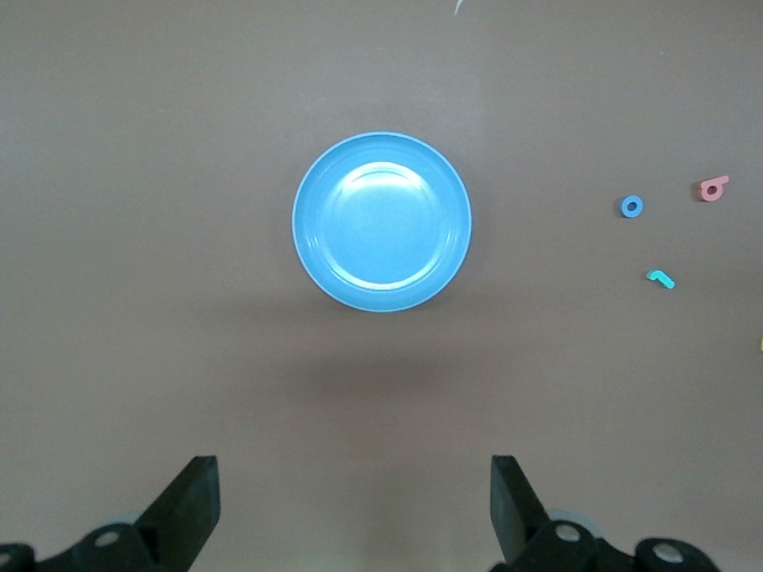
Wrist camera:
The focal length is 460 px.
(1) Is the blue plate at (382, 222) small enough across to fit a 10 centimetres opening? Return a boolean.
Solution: False
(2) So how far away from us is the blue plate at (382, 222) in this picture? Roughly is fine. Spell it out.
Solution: Fifty-three centimetres
